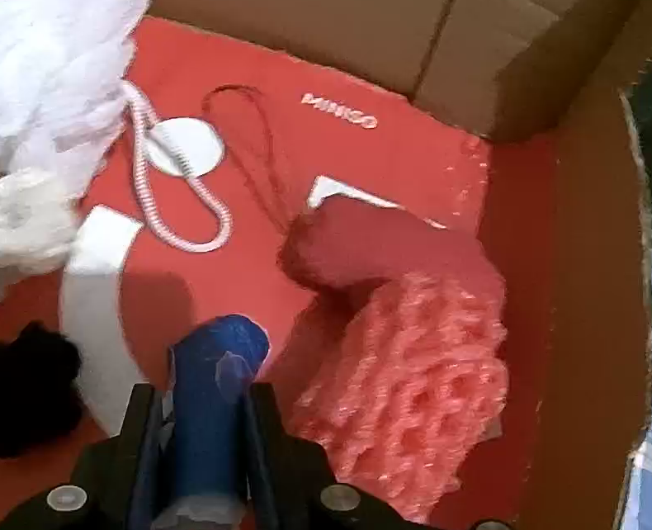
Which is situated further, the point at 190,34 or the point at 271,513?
the point at 190,34

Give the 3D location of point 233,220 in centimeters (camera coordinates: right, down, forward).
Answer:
(-3.4, -1.7, 18.8)

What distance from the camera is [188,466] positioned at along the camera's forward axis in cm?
9.3

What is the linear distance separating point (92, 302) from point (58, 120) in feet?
0.203

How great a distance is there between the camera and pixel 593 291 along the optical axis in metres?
0.145

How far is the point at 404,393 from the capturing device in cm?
11.6

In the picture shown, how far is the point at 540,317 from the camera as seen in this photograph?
0.555 feet

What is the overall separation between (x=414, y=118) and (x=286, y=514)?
201 mm

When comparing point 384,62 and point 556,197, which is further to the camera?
point 384,62

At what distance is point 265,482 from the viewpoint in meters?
0.082

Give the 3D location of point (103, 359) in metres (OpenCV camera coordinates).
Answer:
(-0.070, 0.031, 0.150)

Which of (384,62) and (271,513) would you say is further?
(384,62)

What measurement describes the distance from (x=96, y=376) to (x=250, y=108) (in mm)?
134

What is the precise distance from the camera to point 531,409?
149 millimetres

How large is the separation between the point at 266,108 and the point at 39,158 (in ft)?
0.358

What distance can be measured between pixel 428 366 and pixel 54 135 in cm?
12.8

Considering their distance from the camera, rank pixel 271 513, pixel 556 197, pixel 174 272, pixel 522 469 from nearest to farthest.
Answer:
pixel 271 513 < pixel 522 469 < pixel 174 272 < pixel 556 197

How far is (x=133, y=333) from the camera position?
0.157 meters

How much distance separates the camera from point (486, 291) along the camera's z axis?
6.50 inches

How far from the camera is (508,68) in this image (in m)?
0.205

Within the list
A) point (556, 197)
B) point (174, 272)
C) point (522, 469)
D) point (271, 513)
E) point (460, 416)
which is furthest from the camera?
point (556, 197)

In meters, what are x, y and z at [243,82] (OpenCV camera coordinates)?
(-0.035, -0.085, 0.225)
